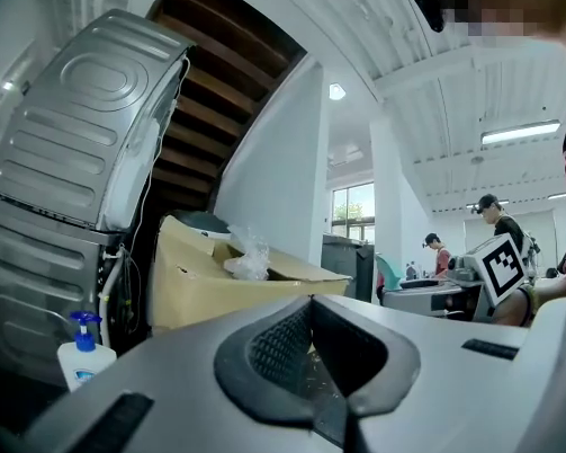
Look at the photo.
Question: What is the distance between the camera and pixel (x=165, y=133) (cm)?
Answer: 137.9 cm.

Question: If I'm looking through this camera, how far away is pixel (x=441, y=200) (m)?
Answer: 3.604 m.

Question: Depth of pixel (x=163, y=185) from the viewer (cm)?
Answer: 195.1 cm.

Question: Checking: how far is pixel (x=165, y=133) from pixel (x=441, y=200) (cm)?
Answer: 611.1 cm.

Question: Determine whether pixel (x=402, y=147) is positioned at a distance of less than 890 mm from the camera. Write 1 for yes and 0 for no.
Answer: 0

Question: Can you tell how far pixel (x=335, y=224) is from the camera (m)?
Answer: 4.104 m.

